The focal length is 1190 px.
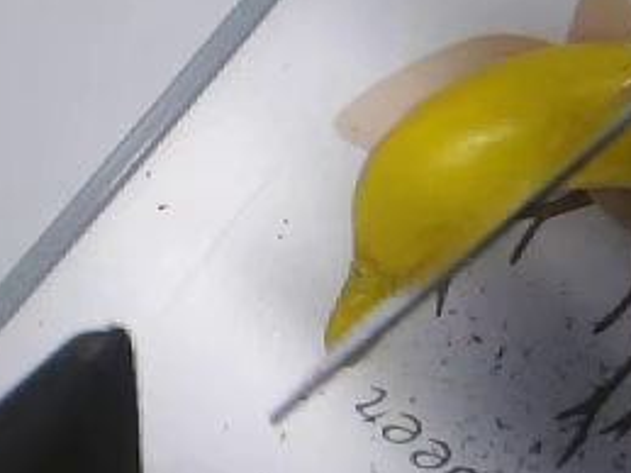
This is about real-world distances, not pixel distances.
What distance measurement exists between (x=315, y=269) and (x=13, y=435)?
0.21 metres

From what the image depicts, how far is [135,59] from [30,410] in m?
0.22

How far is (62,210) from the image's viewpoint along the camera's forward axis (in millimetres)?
314

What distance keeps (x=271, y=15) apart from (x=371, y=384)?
9.6 cm

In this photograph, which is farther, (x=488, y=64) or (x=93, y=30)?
(x=93, y=30)

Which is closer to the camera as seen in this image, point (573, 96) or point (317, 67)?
point (573, 96)

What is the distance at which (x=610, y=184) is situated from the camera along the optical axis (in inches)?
10.62

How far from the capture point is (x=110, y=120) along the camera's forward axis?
0.31m

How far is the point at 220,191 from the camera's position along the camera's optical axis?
0.31 meters

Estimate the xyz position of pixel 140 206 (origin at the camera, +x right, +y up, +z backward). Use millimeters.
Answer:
(-44, 8, -309)

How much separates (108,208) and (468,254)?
93mm

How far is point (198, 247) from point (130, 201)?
0.069ft

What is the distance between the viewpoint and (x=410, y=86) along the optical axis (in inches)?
11.78

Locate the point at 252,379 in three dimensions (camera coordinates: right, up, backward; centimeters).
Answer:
(-1.6, -3.5, -30.7)

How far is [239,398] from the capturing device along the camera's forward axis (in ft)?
1.01

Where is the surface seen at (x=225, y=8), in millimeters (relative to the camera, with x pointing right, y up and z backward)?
(-23, 59, -306)

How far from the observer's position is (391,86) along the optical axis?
0.30 meters

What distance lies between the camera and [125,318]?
31.1cm

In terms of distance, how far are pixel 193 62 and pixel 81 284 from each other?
0.06m

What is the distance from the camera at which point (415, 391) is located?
302mm
